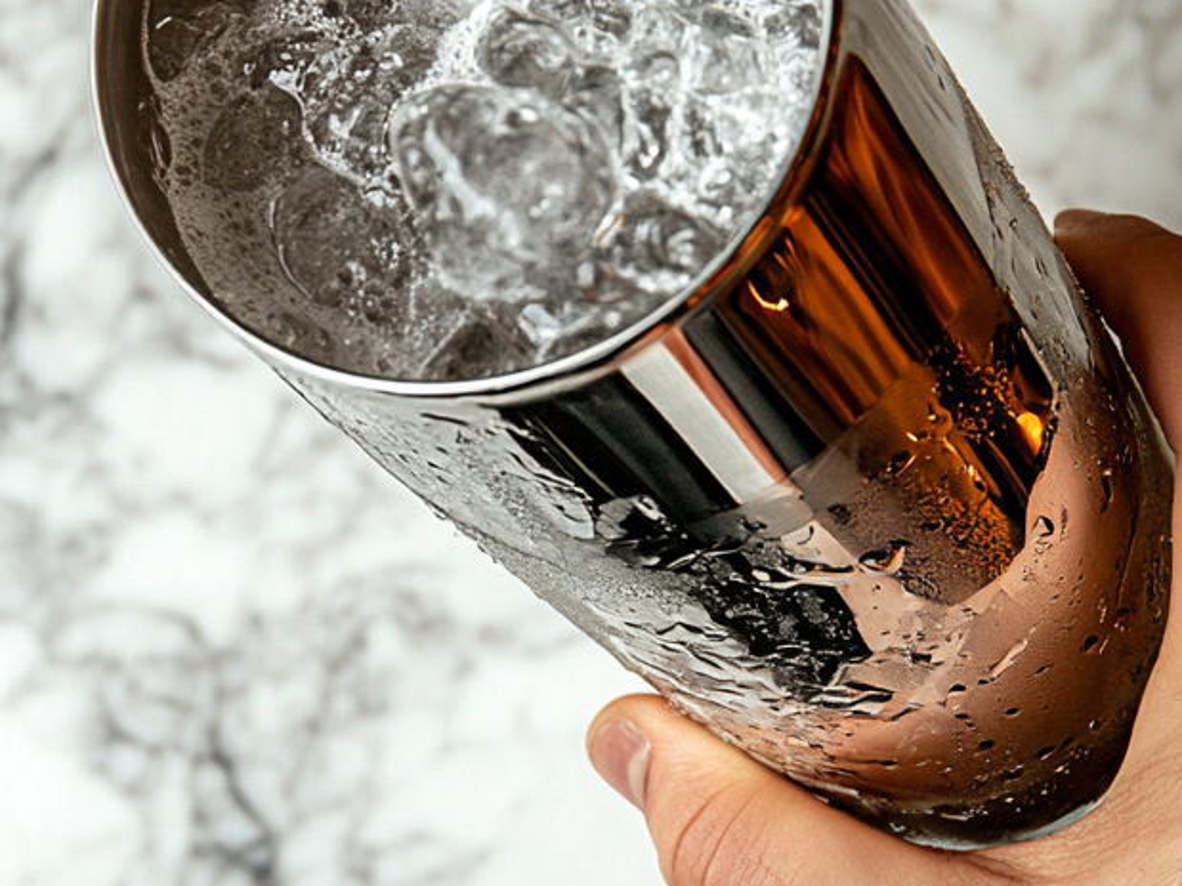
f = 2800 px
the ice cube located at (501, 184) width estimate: 24 mm
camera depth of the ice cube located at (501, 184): 325 mm
